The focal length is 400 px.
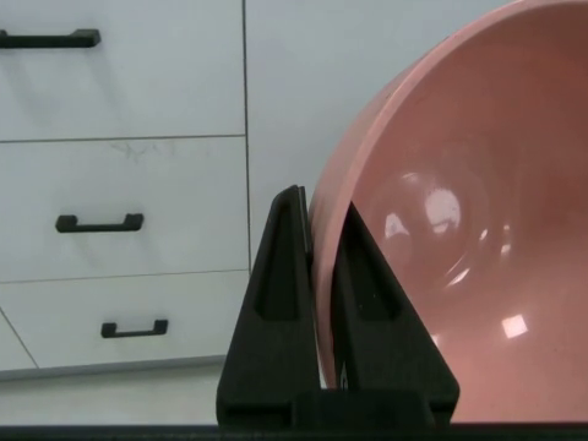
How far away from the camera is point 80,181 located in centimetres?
47.6

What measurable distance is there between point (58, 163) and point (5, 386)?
1.810 feet

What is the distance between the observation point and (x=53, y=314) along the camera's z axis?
0.608 m

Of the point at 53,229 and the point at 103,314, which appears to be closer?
the point at 53,229

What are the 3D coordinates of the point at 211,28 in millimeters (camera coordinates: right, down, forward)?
(-79, -184, 392)

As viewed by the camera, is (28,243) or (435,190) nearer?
(435,190)

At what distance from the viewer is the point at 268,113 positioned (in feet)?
1.480

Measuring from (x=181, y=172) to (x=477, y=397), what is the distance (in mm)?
402

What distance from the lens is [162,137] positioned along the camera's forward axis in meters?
0.453

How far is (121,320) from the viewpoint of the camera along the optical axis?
63.0 centimetres

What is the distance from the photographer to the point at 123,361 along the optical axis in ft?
2.281

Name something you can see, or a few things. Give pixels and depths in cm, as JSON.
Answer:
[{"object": "bowl", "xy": [531, 208], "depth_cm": 17.3}]

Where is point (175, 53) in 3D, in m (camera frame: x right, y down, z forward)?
(-0.116, -0.164, 0.401)

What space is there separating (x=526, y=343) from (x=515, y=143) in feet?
0.269

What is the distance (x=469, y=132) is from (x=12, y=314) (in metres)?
0.683

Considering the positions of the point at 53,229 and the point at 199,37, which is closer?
the point at 199,37

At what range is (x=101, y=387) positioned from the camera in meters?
0.760

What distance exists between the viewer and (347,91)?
17.61 inches
